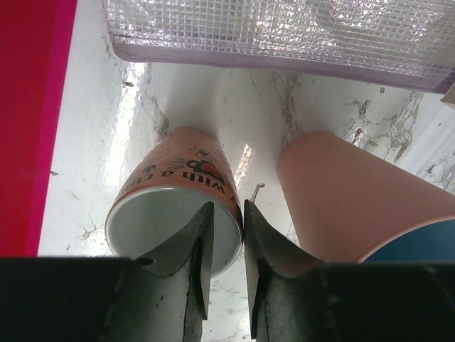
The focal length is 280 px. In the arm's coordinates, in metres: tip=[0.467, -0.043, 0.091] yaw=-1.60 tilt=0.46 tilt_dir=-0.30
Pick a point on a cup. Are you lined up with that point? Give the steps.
Cup: pixel (185, 174)
Spot straight below the gripper: (228, 207)
Error right in the picture ~ -0.021 m
Error up in the picture ~ 0.023 m
Picture right, in the arm's axes = (cos(yaw), sin(yaw)) = (cos(-1.60), sin(-1.60)) = (-0.029, -1.000)
Picture up, in the arm's axes = (-sin(yaw), cos(yaw)) = (1.000, -0.029)
Move = error right * picture right + error up * picture up = -0.021 * (-0.029, -1.000) + 0.023 * (1.000, -0.029) = (0.024, 0.020) m
Goal = tip + move = (0.467, -0.043) + (0.024, 0.020) = (0.491, -0.023) m
Length of the move = sqrt(0.024**2 + 0.020**2) = 0.031 m
Lined up (within 0.02 m)? 0.031 >= 0.02, so no
